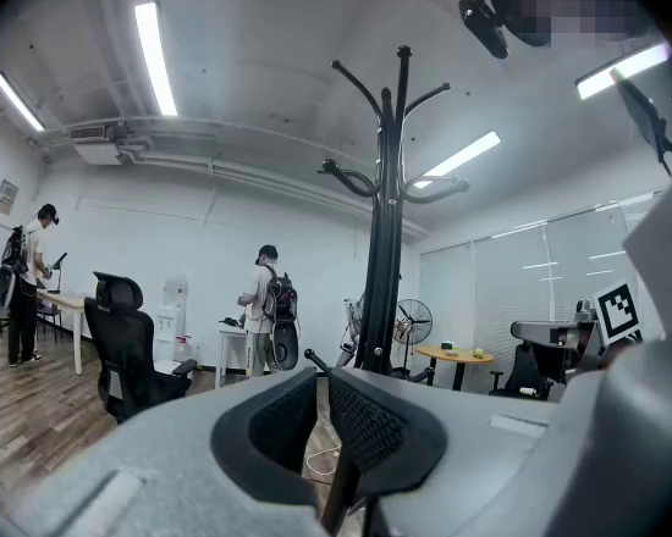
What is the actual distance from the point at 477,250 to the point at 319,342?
2.947 metres

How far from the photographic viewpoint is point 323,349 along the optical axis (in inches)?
114.19

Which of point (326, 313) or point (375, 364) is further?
point (326, 313)

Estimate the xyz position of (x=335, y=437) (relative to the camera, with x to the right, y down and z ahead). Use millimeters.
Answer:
(20, 1515, 1283)

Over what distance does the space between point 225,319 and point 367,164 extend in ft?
9.479

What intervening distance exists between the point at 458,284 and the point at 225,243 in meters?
3.736

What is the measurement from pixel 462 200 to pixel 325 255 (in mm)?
2716

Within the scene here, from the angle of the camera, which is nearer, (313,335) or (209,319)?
(209,319)

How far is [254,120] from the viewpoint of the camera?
238.0 cm

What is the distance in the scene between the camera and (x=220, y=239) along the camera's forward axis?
2479 mm

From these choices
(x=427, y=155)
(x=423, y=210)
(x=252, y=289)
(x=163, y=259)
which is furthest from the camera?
(x=423, y=210)

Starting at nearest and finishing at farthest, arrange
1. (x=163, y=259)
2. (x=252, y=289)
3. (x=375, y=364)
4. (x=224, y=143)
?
(x=375, y=364) → (x=252, y=289) → (x=163, y=259) → (x=224, y=143)

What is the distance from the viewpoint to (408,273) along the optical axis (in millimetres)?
3613

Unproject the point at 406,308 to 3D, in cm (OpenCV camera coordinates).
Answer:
(128.8, 71.4, 322.7)

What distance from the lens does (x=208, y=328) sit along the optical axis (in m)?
2.200

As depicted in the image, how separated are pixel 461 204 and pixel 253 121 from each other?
384.5 cm

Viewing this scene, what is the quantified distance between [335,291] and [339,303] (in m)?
0.223

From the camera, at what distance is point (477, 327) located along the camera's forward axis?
7.406ft

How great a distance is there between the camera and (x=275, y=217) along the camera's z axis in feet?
9.553

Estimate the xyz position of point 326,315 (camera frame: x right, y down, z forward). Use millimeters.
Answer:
(-150, 792, 3025)

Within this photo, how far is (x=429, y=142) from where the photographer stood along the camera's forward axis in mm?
2564

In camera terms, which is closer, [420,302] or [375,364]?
[375,364]

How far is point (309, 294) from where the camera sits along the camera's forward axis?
2957mm
